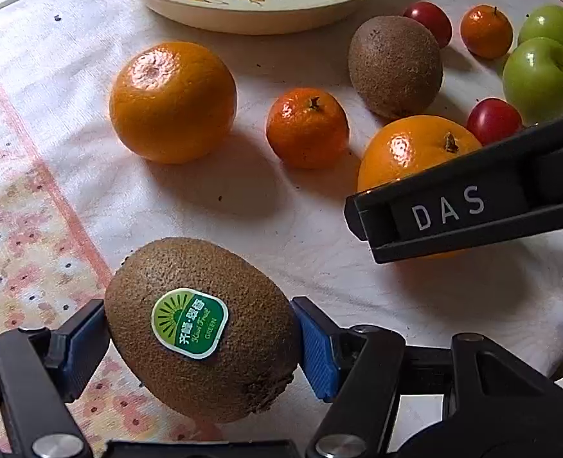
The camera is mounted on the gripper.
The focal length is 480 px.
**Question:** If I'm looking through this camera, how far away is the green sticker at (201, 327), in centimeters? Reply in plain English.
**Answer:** Around 12.1 centimeters.

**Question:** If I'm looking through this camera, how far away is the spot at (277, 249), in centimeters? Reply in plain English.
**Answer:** Around 20.5 centimeters.

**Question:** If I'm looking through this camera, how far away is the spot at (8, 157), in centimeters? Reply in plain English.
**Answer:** Around 21.7 centimeters.

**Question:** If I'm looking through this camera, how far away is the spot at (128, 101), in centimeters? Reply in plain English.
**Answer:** Around 19.4 centimeters.

